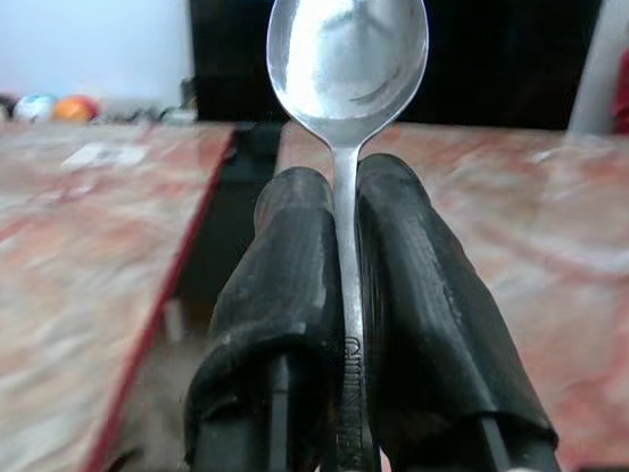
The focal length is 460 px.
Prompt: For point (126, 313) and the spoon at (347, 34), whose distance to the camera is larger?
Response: point (126, 313)

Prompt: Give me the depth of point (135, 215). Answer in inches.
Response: around 19.0 in

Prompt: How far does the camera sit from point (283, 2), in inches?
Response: around 4.6 in

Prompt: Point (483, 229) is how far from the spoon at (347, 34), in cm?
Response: around 38.3 cm

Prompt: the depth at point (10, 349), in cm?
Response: around 29.3 cm

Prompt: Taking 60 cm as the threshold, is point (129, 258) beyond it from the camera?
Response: no

